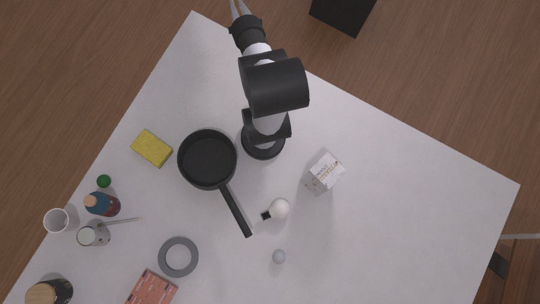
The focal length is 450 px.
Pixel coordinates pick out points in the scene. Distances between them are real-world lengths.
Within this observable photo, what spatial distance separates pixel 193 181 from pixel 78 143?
1.19 m

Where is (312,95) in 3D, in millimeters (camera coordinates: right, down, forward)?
(136, -180, 1427)

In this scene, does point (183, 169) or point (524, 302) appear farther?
point (524, 302)

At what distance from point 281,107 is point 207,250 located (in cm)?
60.2

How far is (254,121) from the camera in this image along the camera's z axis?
3.680 feet

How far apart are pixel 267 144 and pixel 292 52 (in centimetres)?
127.4

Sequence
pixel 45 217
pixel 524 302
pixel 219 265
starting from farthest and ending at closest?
1. pixel 524 302
2. pixel 219 265
3. pixel 45 217

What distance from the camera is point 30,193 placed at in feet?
7.21

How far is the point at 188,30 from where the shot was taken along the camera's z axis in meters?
1.44

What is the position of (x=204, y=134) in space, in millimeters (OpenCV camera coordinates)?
(-195, -51, 1331)

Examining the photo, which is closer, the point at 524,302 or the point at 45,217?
the point at 45,217

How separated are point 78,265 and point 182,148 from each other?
1.464 feet

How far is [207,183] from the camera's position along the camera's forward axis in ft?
4.41

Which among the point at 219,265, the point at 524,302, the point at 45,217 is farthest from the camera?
the point at 524,302

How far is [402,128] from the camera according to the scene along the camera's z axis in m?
1.42

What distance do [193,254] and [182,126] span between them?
38.7 centimetres

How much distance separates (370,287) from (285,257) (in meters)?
0.27

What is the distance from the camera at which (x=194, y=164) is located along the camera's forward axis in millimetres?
1353

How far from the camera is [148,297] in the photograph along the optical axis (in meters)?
1.24

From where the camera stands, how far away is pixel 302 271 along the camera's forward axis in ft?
4.31

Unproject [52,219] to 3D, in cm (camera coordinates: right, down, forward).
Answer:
(-59.8, 18.5, 122.8)

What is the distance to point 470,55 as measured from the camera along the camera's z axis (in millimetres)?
2506
